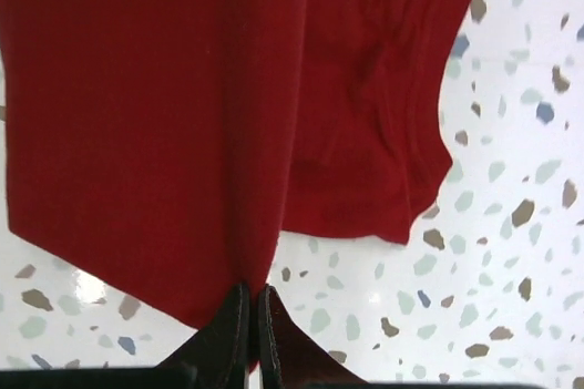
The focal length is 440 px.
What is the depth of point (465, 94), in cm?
28.8
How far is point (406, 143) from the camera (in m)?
0.280
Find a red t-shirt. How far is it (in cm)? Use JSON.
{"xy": [151, 137], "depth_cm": 23.8}
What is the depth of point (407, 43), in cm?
26.2
